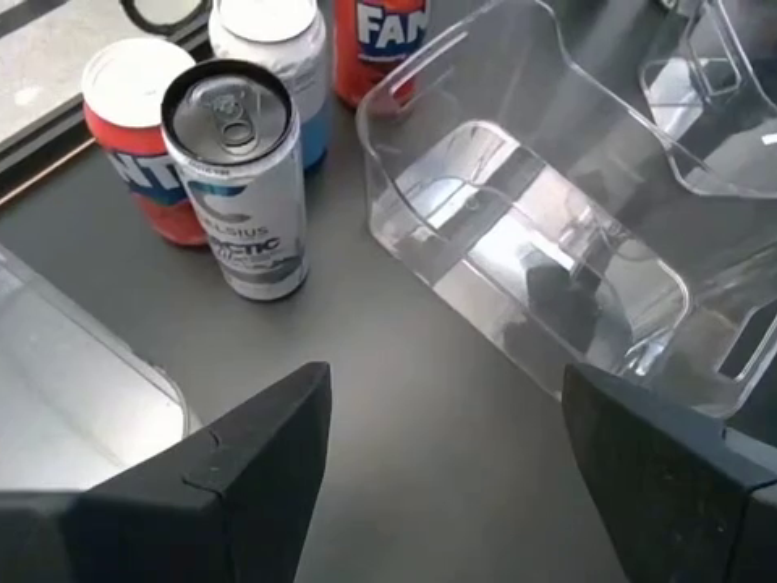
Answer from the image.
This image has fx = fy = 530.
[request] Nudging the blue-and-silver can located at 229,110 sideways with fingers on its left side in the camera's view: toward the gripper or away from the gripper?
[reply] toward the gripper
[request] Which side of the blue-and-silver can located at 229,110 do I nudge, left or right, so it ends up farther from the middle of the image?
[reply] right
